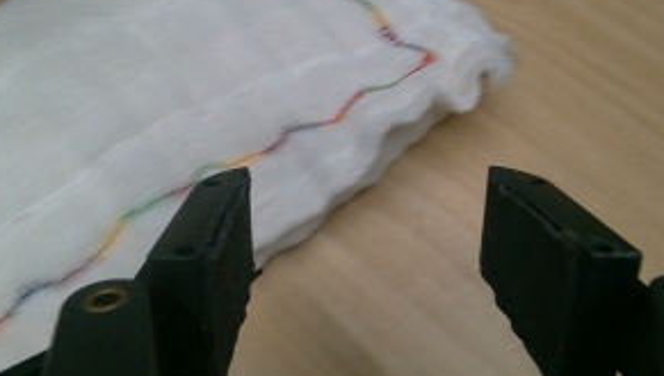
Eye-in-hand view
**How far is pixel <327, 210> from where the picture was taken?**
162 mm

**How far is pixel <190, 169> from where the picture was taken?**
156 mm

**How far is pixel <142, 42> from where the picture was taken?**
174 mm

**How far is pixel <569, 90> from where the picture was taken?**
198 mm

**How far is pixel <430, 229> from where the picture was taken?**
164 mm

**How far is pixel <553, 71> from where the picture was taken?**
202 mm

